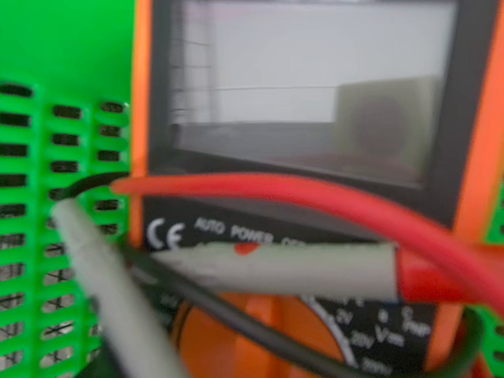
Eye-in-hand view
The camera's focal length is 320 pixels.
* **L/R offset from the jaws to the orange multimeter at (319, 85):** 8 mm right.
* **Gripper-view vertical move to the orange multimeter at (319, 85):** Up.
* **sensor-to-orange multimeter at (319, 85) distance:** 61 mm.
